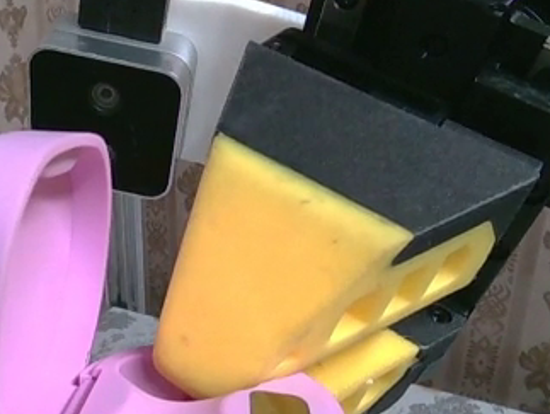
Tell me which of pixel (x=189, y=108) and pixel (x=273, y=258) is more distant from the lens.
pixel (x=189, y=108)

What is the distance between the camera and pixel (x=438, y=181) in cm? Leave out the unit.
10.9

Tell me how far it is between pixel (x=189, y=108) and pixel (x=508, y=281). I need it in cm. Leave out the unit.
60.0

